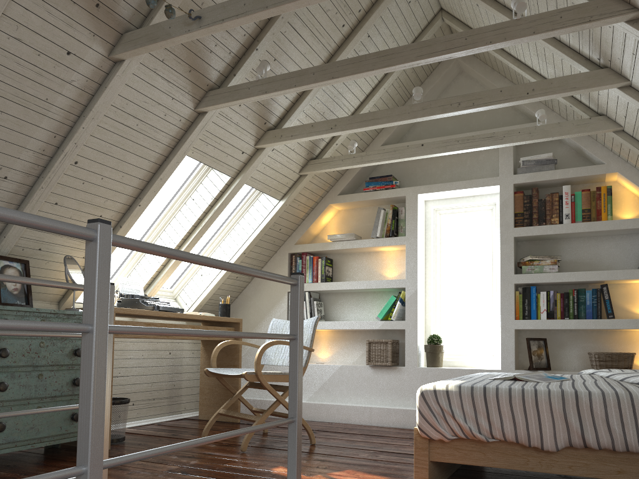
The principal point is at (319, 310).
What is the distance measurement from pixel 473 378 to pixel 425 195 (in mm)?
2062

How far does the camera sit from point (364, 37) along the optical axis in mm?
3442

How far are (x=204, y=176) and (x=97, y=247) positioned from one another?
2.85 meters

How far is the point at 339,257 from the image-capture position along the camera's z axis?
15.4ft

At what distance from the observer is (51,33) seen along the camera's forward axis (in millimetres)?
2226

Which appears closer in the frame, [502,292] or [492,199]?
[502,292]

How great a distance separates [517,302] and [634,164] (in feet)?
3.73

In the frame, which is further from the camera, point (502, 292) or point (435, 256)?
point (435, 256)

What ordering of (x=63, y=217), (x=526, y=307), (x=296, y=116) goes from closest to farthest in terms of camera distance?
1. (x=63, y=217)
2. (x=296, y=116)
3. (x=526, y=307)

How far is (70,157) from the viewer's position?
8.75 ft

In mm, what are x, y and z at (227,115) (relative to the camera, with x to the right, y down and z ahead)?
(-534, -1132, 3183)

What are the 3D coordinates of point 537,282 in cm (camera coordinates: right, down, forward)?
(151, -19, 379)

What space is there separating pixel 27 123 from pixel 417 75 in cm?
280

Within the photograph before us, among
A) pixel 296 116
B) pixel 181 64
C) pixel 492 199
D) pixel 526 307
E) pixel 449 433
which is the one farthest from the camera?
pixel 492 199

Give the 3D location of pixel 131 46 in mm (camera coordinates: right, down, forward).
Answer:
(-820, -1153, 2392)

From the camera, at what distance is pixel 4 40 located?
7.01 feet

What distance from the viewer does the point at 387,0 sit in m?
3.27

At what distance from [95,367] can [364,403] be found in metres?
3.45

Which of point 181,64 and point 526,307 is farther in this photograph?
point 526,307

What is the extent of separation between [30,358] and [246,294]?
2.36 meters

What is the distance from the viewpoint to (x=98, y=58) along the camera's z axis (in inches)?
95.8

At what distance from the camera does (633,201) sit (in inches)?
148

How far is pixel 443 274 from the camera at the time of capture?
175 inches
